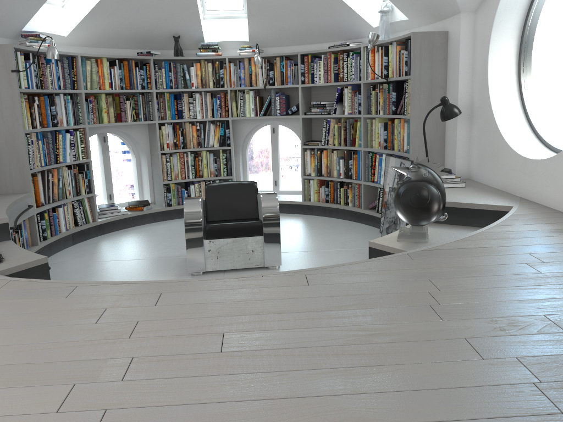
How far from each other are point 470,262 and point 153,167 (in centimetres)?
489

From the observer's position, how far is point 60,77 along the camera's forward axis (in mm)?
5131

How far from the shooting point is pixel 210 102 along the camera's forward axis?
249 inches

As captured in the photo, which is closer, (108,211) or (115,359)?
(115,359)

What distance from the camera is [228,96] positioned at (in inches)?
247

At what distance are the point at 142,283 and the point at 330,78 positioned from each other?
169 inches

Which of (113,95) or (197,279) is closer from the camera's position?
(197,279)

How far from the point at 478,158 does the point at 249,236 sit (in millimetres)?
2146

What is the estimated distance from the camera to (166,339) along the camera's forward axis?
162 cm

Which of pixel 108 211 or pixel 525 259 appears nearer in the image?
pixel 525 259

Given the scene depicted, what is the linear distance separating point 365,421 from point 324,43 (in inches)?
220

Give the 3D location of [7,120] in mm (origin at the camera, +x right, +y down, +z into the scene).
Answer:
(-2527, -699, 4494)

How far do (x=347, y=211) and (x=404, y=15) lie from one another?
2.30 metres

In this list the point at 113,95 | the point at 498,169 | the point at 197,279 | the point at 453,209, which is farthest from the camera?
the point at 113,95

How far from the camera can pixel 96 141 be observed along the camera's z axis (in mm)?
23564

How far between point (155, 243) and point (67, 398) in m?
4.05

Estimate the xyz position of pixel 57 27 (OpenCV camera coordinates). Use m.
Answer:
(-2.42, -1.82, 5.26)

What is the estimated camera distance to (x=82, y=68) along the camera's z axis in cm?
538

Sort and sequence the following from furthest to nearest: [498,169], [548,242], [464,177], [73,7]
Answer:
[73,7] → [464,177] → [498,169] → [548,242]

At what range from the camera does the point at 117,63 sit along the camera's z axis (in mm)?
5706

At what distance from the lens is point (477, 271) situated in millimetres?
2145

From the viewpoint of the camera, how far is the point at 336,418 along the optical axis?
1190 mm

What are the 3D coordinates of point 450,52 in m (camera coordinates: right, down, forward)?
(1.57, -1.34, 4.54)
